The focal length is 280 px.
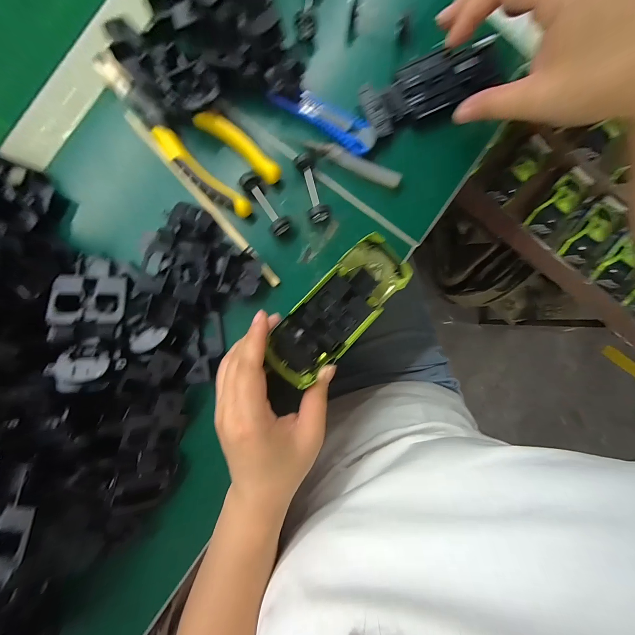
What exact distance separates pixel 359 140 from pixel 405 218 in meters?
0.078

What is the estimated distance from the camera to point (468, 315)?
3.335 feet

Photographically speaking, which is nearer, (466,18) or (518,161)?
(466,18)

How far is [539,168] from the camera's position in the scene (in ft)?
1.539

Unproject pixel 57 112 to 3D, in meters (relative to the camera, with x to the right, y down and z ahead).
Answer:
(-0.214, -0.169, 0.234)

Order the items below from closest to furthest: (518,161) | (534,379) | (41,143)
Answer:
(41,143) < (518,161) < (534,379)

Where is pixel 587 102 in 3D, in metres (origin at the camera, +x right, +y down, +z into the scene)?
(0.171, -0.136, 0.180)

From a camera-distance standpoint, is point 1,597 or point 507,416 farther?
point 507,416

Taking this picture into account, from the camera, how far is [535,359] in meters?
1.060

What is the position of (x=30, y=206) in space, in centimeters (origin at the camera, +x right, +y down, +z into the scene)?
(-22.5, -8.7, 22.3)

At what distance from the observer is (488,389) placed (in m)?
1.002

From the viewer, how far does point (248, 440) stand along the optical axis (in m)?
0.189

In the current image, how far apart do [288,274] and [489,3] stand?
22.0cm

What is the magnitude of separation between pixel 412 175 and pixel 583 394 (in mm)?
1129

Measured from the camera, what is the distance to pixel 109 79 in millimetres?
228

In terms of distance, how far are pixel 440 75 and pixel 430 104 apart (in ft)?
0.078

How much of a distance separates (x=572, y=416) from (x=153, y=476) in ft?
4.238

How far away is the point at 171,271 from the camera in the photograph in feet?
0.726

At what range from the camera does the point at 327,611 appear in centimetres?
18.6

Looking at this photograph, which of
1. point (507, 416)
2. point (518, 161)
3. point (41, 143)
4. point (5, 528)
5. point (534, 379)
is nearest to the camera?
point (5, 528)

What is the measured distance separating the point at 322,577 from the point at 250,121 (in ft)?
1.204

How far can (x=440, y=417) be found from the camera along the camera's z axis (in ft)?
1.144

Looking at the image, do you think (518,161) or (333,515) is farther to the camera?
(518,161)
